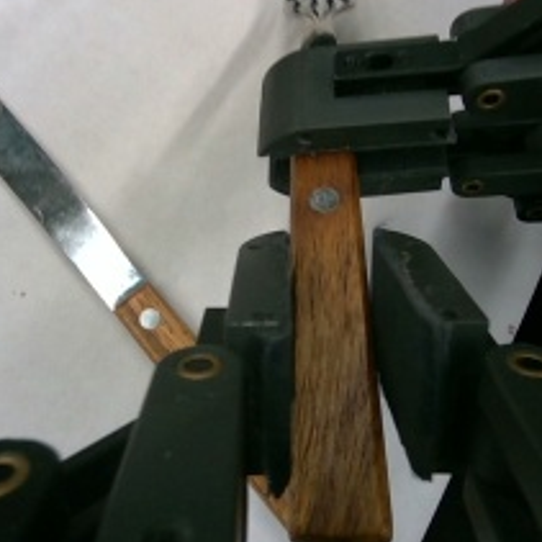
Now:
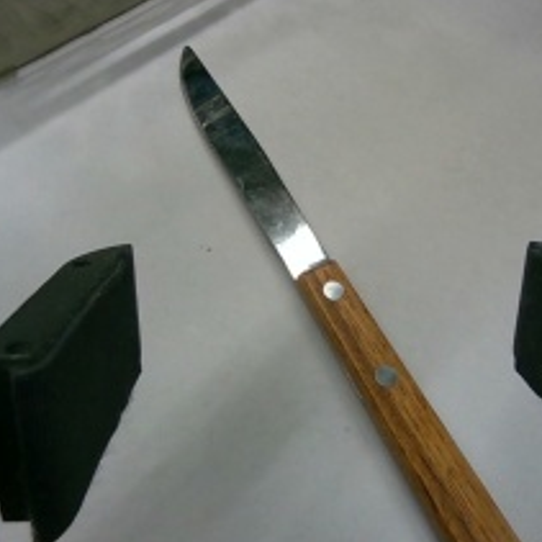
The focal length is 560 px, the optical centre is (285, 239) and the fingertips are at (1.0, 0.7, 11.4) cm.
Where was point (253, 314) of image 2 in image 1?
[80, 352]
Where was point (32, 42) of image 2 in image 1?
out of view
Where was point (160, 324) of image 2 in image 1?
out of view
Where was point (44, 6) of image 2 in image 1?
out of view
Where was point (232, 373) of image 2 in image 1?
[71, 418]
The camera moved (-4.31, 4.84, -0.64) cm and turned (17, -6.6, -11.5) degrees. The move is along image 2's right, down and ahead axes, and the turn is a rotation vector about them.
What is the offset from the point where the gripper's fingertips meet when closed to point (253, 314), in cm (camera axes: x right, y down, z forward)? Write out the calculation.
Match in image 1: (80, 352)
Lens distortion: small
With the camera's turn undone = (80, 352) rotated by (-17, 6.6, 11.5) degrees = (98, 490)
Shift in y = 490 - 314 = 176 px
Pixels from centre = 490 - 239 = 251 px
Depth = (focal length * move down - pixels from centre * move ahead) / shift = (560 * 4.84 - 251 * (-0.64)) / 176 = (2710.4 - (-160.64)) / 176 = 2871.04 / 176 = 16.3 cm
Right of the camera = (x - centre x) * depth / focal length = (253 - 285) * 16.3 / 560 = -0.9 cm
Down from the camera = (y - centre y) * depth / focal length = (314 - 239) * 16.3 / 560 = 2.2 cm
From the fingertips = (right, down, depth) - fingertips = (-0.9, 2.2, 16.3) - (1.0, 0.7, 11.4) = (-1.9, 1.5, 4.9) cm
Would closing now pinch that exact spot? no
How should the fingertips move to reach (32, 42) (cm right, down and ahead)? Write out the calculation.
Match in image 1: out of view, so can't triangulate
Estimated depth: about 19.3 cm
Right of the camera = (x - centre x) * depth / focal length = (32 - 285) * 19.3 / 560 = -8.7 cm
Down from the camera = (y - centre y) * depth / focal length = (42 - 239) * 19.3 / 560 = -6.8 cm
From the fingertips = (right, down, depth) - fingertips = (-8.7, -6.8, 19.3) - (1.0, 0.7, 11.4) = (-9.7, -7.5, 7.9) cm
Would closing now pinch that exact spot? no
